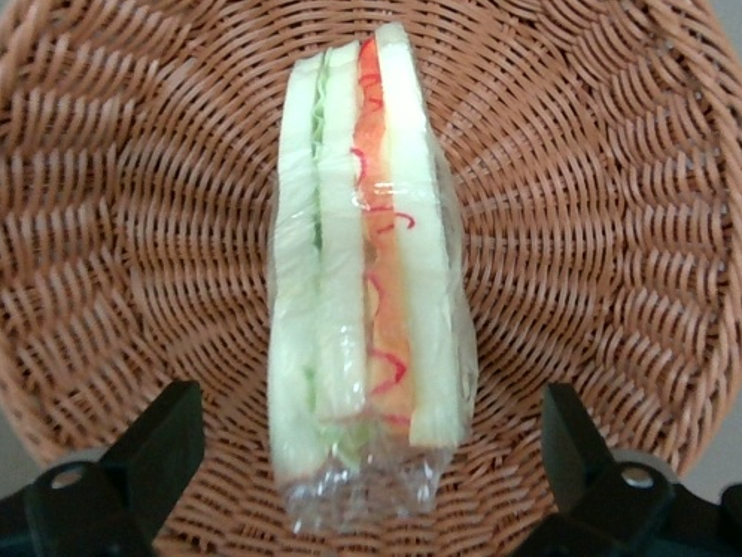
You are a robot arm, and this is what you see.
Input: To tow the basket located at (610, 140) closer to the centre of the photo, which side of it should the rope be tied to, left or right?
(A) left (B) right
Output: (A)
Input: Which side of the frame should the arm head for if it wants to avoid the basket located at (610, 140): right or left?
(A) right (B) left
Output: (B)
